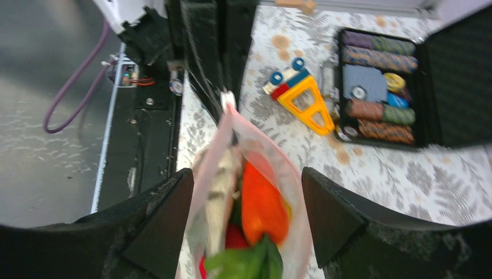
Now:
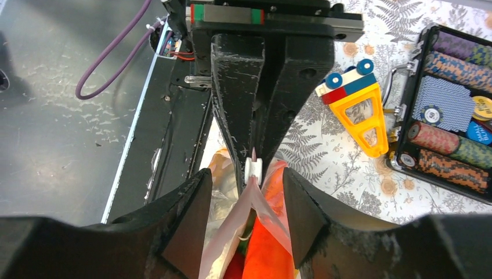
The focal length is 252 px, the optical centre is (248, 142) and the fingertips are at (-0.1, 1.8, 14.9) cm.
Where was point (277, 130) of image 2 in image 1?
[238, 69]
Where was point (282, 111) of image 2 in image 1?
[237, 51]
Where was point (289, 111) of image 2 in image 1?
[241, 51]
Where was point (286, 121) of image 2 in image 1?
[241, 59]
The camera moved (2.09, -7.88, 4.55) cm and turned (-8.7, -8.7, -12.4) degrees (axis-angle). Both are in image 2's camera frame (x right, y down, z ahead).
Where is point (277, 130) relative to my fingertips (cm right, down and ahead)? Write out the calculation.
Match in image 1: (238, 69)
Lens distortion: small
Corrected for the turn = (238, 69) rotated by (8.7, 8.7, 12.4) degrees = (298, 28)
Disparity in y = 28 − 130 = -102 px
Pixels from centre = 28 − 142 = -114 px
Depth = (focal length × move down − pixels from centre × move ahead) ÷ disparity = (252 × (-7.88) − (-114) × 4.55) ÷ (-102) = (-1985.76 − (-518.7)) ÷ (-102) = -1467.06 ÷ (-102) = 14.4 cm
Right of the camera = (x − centre x) × depth ÷ focal length = (277 − 248) × 14.4 ÷ 252 = 1.7 cm
Down from the camera = (y − centre y) × depth ÷ focal length = (130 − 142) × 14.4 ÷ 252 = -0.7 cm
Offset = (right, down, depth) − fingertips = (1.7, -0.7, 14.4) − (-0.1, 1.8, 14.9) = (1.8, -2.5, -0.5) cm
Would closing now pinch that exact spot? no
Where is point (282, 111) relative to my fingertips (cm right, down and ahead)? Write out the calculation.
Match in image 1: (237, 51)
Lens distortion: small
Corrected for the turn = (237, 51) rotated by (8.7, 8.7, 12.4) degrees = (302, 8)
Disparity in y = 8 − 111 = -103 px
Pixels from centre = 8 − 142 = -134 px
Depth = (focal length × move down − pixels from centre × move ahead) ÷ disparity = (252 × (-7.88) − (-134) × 4.55) ÷ (-103) = (-1985.76 − (-609.7)) ÷ (-103) = -1376.06 ÷ (-103) = 13.4 cm
Right of the camera = (x − centre x) × depth ÷ focal length = (282 − 248) × 13.4 ÷ 252 = 1.8 cm
Down from the camera = (y − centre y) × depth ÷ focal length = (111 − 142) × 13.4 ÷ 252 = -1.6 cm
Offset = (right, down, depth) − fingertips = (1.8, -1.6, 13.4) − (-0.1, 1.8, 14.9) = (1.9, -3.4, -1.5) cm
Would closing now pinch that exact spot? no
